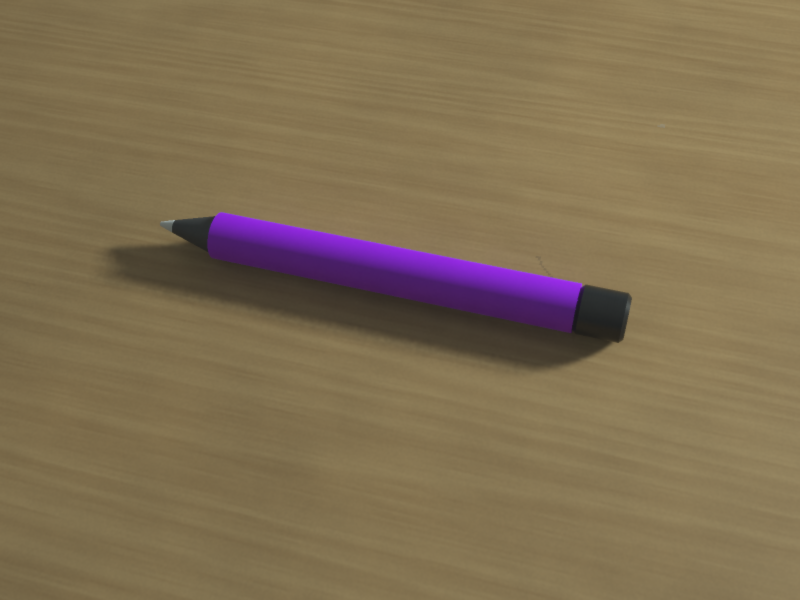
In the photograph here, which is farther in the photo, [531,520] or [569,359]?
[569,359]

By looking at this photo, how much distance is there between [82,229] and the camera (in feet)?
0.93

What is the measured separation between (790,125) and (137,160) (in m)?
0.19

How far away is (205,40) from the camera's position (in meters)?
0.33

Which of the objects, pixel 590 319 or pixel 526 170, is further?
pixel 526 170

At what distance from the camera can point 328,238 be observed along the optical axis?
0.850 feet

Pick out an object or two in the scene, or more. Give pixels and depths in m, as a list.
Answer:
- marker (411, 274): 0.252 m

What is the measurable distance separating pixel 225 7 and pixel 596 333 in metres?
0.17

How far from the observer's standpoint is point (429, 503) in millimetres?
228

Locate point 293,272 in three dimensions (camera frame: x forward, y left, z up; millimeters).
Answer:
(262, 28, 7)

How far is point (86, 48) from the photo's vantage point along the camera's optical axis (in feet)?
1.07

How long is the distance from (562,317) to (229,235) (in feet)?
0.29

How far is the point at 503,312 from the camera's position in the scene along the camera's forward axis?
249 millimetres

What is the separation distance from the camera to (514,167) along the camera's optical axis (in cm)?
28.6

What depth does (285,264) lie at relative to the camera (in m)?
0.26

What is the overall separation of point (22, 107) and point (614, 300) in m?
0.19

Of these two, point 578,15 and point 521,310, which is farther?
point 578,15

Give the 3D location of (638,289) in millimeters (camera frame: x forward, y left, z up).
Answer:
(259, -61, 3)
